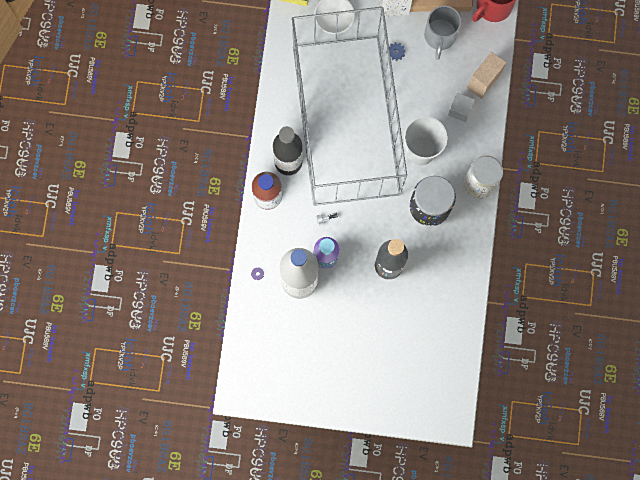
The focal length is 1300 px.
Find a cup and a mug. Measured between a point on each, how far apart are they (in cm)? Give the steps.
Cup: at (424, 140), depth ≈ 275.7 cm
Mug: at (442, 28), depth ≈ 280.2 cm
Difference in the image plane ≈ 24.9 cm
Depth difference = 280.2 − 275.7 = 4.5 cm
Distance = √(difference in the image plane² + depth difference²) = √(24.9² + 4.5²) = 25.3 cm
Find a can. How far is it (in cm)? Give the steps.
Pixel: (483, 177)
Opposite edges: (469, 169), (497, 184)
Size in pixels = √((497 − 469)² + (184 − 169)²) = 32 px
True size ≈ 6.4 cm
Distance from the camera = focal length × true size ÷ size in pixels = 1300 × 6.4 ÷ 32 = 260.0 cm
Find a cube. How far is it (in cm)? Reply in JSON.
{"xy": [461, 107], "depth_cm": 273.2}
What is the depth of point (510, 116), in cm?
367.1
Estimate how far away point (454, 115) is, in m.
2.754
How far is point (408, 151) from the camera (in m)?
2.653
